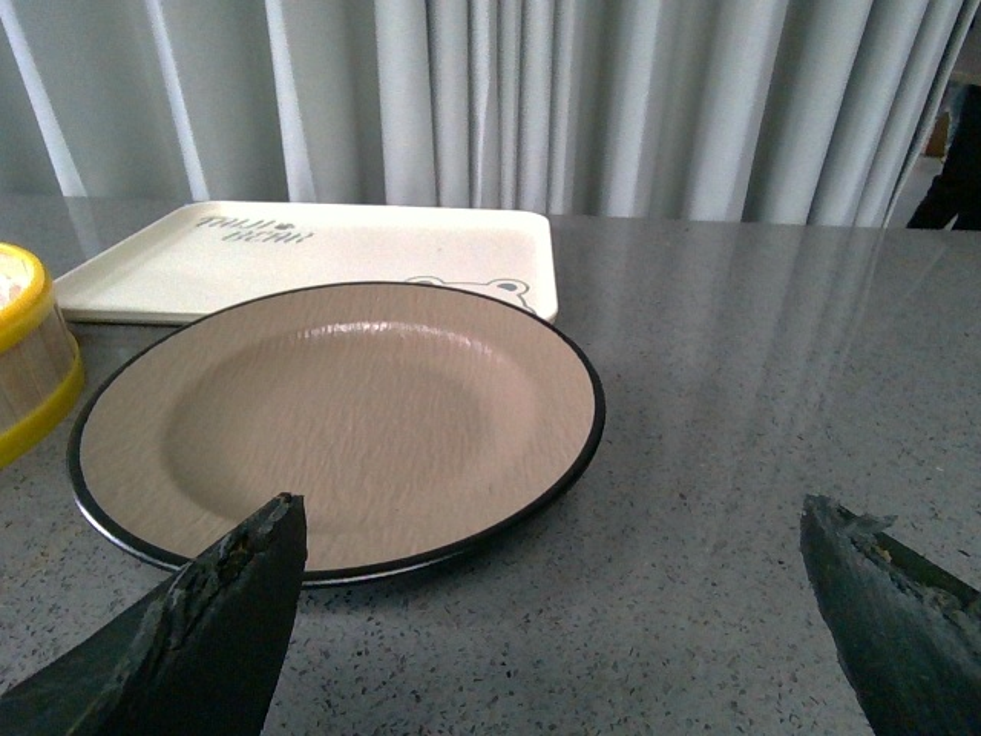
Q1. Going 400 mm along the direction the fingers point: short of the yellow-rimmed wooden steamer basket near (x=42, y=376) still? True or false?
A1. False

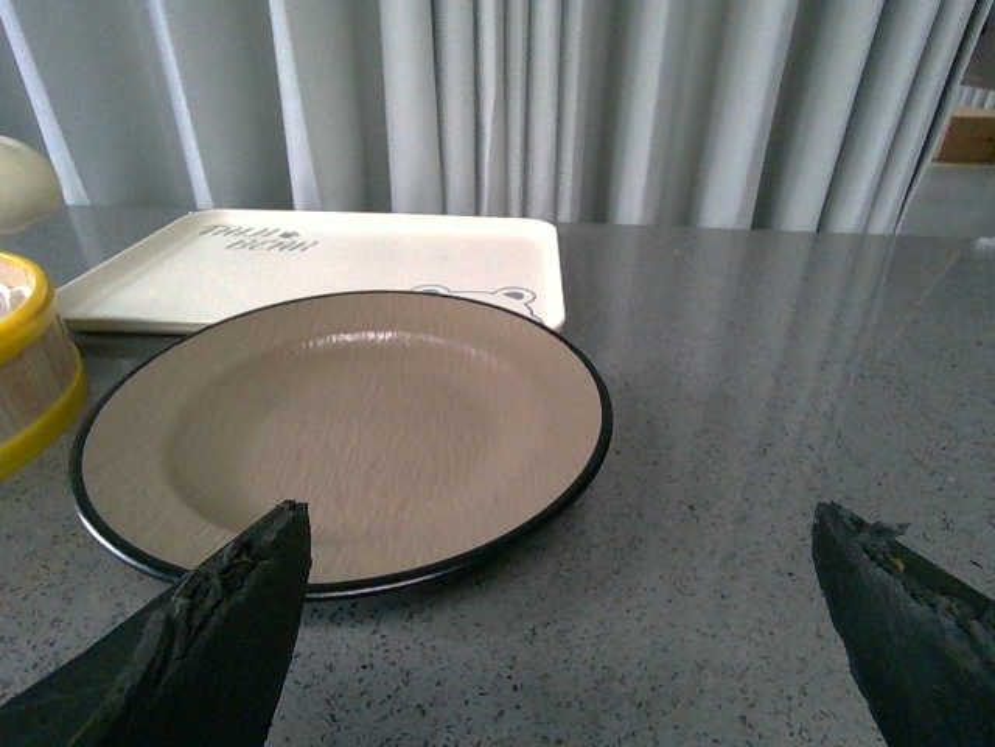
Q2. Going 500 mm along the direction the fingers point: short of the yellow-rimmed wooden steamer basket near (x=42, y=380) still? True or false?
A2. False

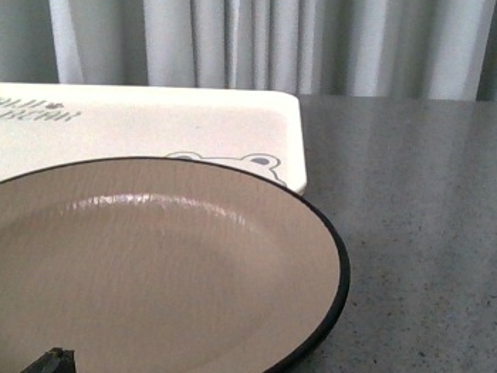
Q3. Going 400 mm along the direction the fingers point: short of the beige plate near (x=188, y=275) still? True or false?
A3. False

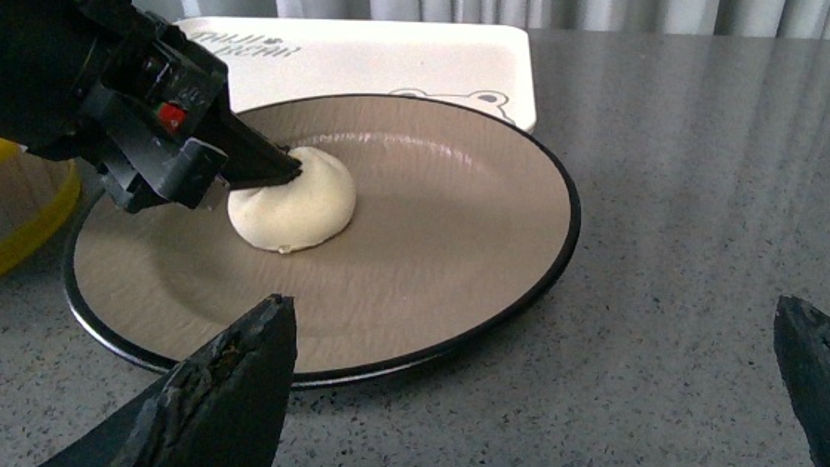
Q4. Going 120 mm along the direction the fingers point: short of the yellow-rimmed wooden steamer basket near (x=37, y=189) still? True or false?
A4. True

